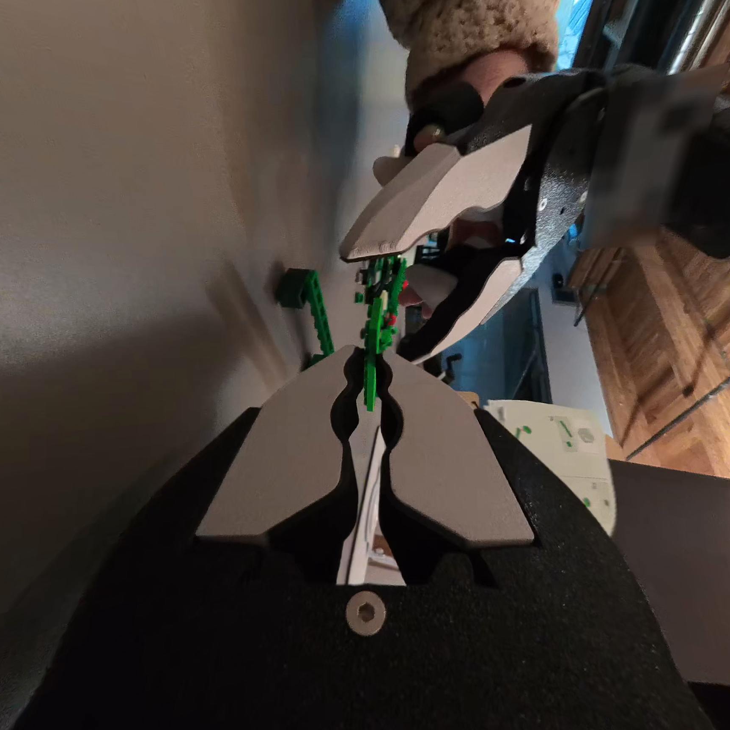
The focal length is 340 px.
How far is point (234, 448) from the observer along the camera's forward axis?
81 millimetres

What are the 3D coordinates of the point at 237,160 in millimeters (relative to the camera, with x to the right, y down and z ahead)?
(-40, -63, 109)

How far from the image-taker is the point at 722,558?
484 mm

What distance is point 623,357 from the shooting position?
4662mm

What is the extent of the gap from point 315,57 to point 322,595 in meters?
0.204

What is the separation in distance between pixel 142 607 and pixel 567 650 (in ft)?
0.205

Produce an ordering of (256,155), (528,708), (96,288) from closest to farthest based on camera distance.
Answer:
(528,708) < (96,288) < (256,155)

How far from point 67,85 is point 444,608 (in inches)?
4.13

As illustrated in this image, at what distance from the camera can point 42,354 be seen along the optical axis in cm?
6.0

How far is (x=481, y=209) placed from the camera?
0.150 meters

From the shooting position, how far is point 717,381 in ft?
9.698

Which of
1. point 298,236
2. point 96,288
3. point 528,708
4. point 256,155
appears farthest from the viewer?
point 298,236

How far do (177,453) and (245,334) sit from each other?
4.6cm

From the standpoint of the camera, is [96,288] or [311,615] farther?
[96,288]

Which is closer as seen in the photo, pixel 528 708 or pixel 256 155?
pixel 528 708

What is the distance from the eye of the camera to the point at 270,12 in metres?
0.119

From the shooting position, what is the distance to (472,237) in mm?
207

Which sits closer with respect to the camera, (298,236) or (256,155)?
(256,155)

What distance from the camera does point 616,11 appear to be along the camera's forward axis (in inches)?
177.98

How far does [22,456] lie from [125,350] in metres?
0.027

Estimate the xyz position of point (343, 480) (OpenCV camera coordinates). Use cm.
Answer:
(-0.5, 2.5, 7.3)

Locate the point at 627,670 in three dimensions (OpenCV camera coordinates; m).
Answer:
(0.037, 0.042, 0.045)
